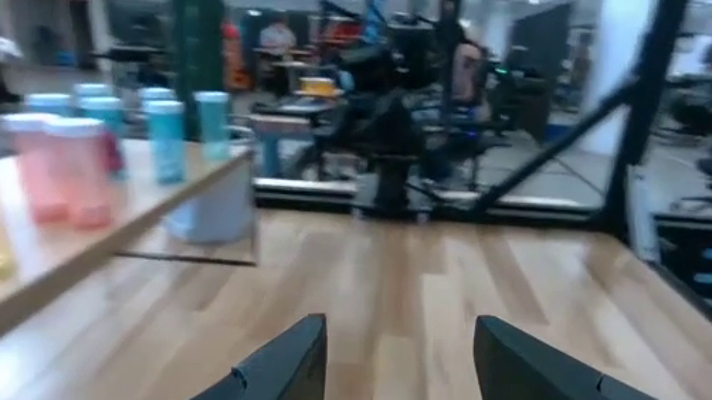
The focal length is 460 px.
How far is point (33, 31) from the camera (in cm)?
467.9
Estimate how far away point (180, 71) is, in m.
0.551
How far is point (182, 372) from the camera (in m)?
0.378
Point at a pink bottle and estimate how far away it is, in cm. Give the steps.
Location: (75, 134)
Endpoints: (73, 118), (83, 228)
Apparent size = sqrt((83 - 73)**2 + (228 - 118)**2) = 110 px
True size ~ 6.3 cm
Distance = focal length * true size / apparent size = 460 * 6.3 / 110 = 26.3 cm
